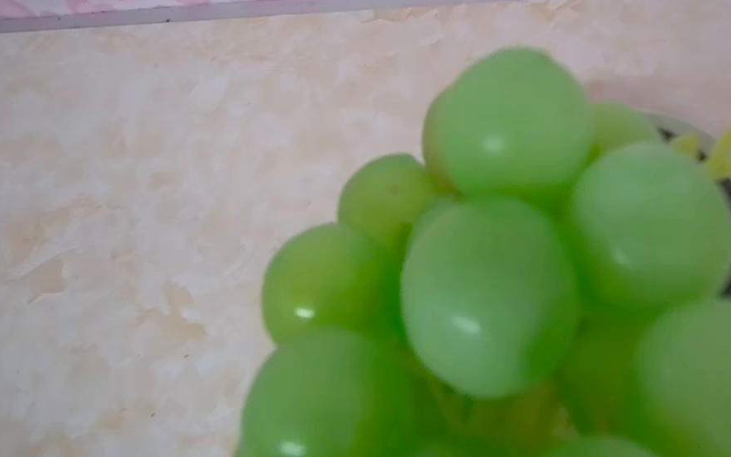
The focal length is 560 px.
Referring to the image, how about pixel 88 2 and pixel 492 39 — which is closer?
pixel 492 39

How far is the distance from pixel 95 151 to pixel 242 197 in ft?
0.49

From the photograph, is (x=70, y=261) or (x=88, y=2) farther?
(x=88, y=2)

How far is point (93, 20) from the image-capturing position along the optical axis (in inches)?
21.87

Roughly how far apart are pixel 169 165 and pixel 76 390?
0.15m

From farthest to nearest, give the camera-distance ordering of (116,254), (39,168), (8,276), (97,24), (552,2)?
(97,24)
(39,168)
(8,276)
(116,254)
(552,2)

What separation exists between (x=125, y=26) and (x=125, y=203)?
0.18 m

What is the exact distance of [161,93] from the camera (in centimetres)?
46.8

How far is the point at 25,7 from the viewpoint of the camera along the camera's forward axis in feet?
1.99

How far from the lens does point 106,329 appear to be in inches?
15.49

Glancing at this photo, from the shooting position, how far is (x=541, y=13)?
1.191 feet

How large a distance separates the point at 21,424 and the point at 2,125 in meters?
0.26

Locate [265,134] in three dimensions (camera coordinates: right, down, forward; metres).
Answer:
(-0.069, -0.065, 0.411)

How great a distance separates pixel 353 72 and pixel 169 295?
0.614 ft

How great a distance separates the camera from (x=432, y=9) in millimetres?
401

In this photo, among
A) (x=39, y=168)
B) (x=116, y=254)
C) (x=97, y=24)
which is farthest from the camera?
(x=97, y=24)

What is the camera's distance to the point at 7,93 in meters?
0.54

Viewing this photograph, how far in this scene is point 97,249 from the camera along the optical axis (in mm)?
425

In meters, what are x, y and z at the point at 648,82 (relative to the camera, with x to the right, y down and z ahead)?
(0.175, -0.084, 0.315)

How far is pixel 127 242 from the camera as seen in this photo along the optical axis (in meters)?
0.42

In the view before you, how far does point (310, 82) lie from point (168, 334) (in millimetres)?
185

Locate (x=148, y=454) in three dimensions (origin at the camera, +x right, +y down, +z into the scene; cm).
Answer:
(-11.8, 11.7, 34.7)

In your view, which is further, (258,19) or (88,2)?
(88,2)
